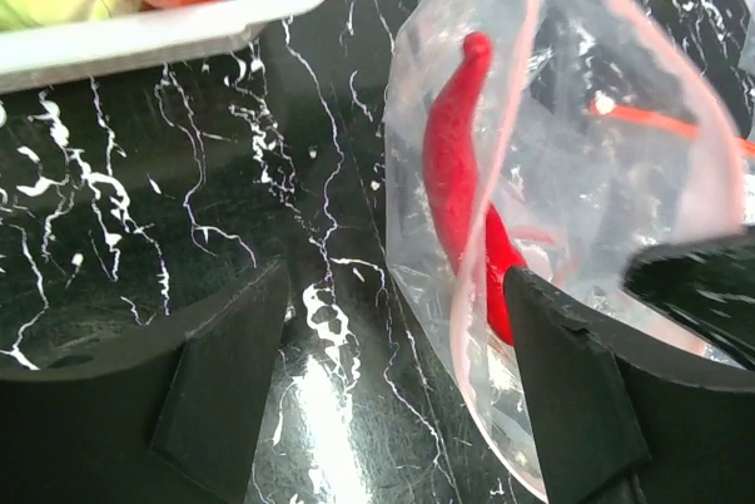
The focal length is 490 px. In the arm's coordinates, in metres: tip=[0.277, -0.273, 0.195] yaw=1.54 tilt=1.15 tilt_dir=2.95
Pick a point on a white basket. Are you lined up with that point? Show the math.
White basket: pixel (73, 52)
Spot straight below the gripper: (299, 309)
Error right in the image ~ -0.119 m
Error up in the image ~ 0.097 m
Image right, in the arm's axes = (cos(yaw), sin(yaw)) = (cos(1.54), sin(1.54)) = (0.031, 1.000)
Image up, in the arm's axes = (-sin(yaw), cos(yaw)) = (-1.000, 0.031)
Move = error right * image right + error up * image up = -0.119 * (0.031, 1.000) + 0.097 * (-1.000, 0.031) = (-0.101, -0.116) m
New position = tip + move = (0.277, -0.273) + (-0.101, -0.116) = (0.176, -0.389) m
Length of the move = sqrt((-0.101)**2 + (-0.116)**2) = 0.154 m
Lined up (within 0.02 m)? 0.154 >= 0.02, so no
